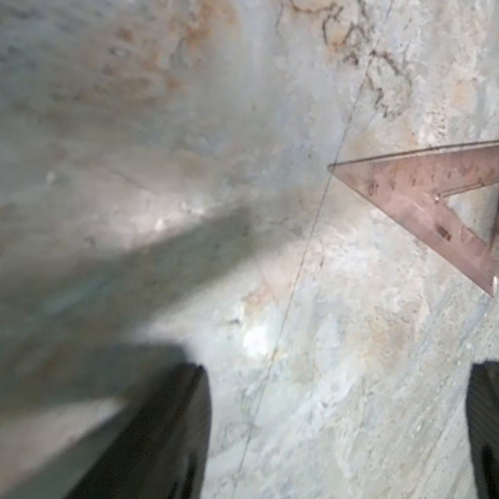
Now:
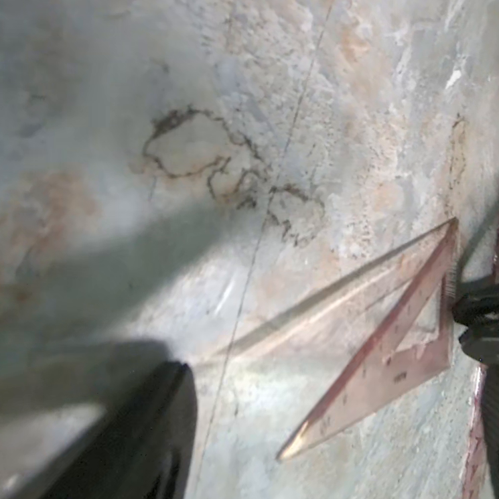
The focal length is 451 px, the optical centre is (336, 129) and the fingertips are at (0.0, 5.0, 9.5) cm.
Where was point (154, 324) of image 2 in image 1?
[268, 151]
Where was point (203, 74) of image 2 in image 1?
out of view
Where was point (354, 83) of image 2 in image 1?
out of view
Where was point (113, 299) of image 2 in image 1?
[239, 114]
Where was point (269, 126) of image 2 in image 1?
out of view
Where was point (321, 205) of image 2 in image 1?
[409, 84]
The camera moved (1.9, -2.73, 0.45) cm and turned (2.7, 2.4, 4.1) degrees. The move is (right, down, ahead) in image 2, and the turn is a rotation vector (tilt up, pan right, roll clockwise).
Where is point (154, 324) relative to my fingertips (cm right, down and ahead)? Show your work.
Match in image 1: (268, 151)
Lens distortion: small
With the camera's turn undone = (268, 151) rotated by (-2.7, -2.4, -4.1) degrees = (251, 178)
Parallax in y = 178 - 324 = -146 px
Pixels from centre = 178 - 129 = 49 px
Depth = (focal length * move down - pixels from centre * move ahead) / parallax = (451 * (-2.73) - 49 * 0.45) / (-146) = (-1231.23 - 22.05) / (-146) = -1253.28 / (-146) = 8.6 cm
Right of the camera: about -3.5 cm
Down from the camera: about 3.5 cm
From the fingertips = (right, down, depth) - fingertips = (-3.5, 3.5, 8.6) - (0.0, 5.0, 9.5) = (-3.5, -1.5, -0.9) cm
Would closing now pinch that exact spot? no
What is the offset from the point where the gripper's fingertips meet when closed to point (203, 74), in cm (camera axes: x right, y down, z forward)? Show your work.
Match in image 1: out of view, so can't triangulate
Depth by eye: about 9.2 cm
Right of the camera = (x - centre x) * depth / focal length = (203 - 336) * 9.2 / 451 = -2.7 cm
Down from the camera = (y - centre y) * depth / focal length = (74 - 129) * 9.2 / 451 = -1.1 cm
From the fingertips = (right, down, depth) - fingertips = (-2.7, -1.1, 9.2) - (0.0, 5.0, 9.5) = (-2.7, -6.1, -0.3) cm
Would closing now pinch that exact spot? no
